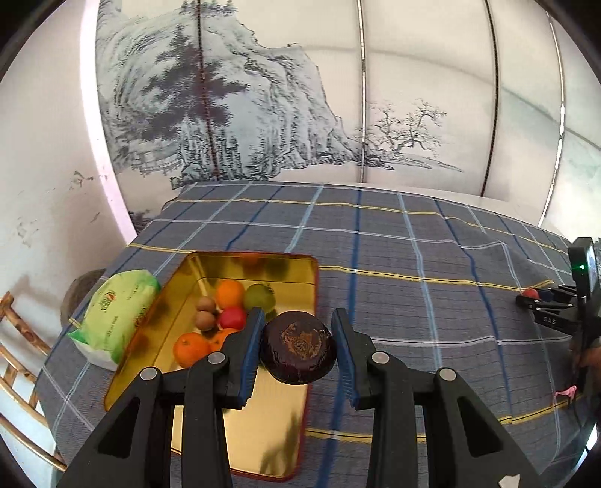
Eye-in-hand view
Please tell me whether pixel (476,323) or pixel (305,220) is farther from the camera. pixel (305,220)
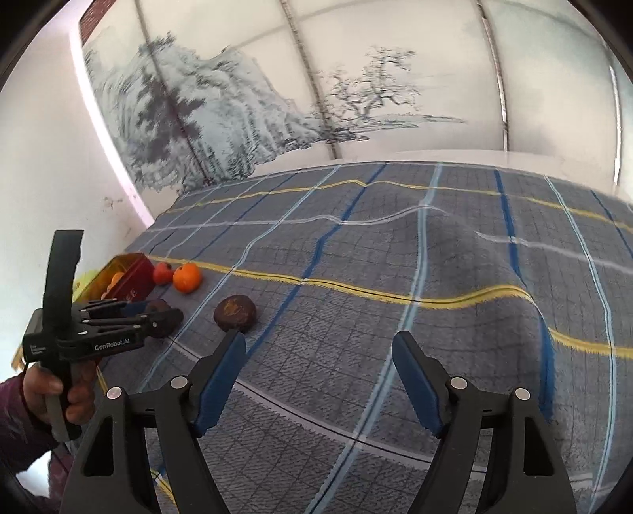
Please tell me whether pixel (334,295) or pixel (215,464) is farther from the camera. pixel (334,295)
